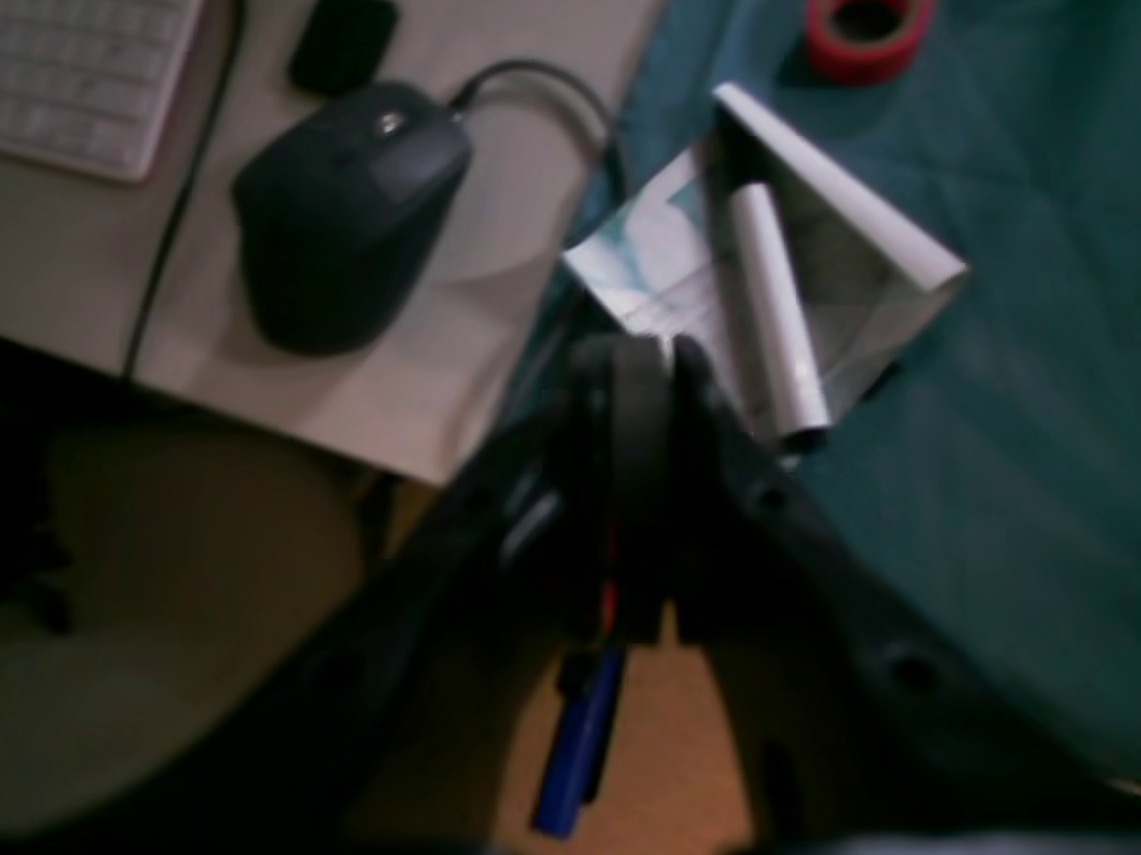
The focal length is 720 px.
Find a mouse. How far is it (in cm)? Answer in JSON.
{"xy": [347, 186], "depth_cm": 26.8}
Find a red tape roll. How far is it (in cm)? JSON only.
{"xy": [875, 17], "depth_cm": 28.5}
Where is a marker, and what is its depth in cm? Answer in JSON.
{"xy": [770, 279], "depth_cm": 26.1}
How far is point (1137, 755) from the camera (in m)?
0.229
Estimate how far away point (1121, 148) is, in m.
0.262
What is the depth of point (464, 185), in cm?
30.8
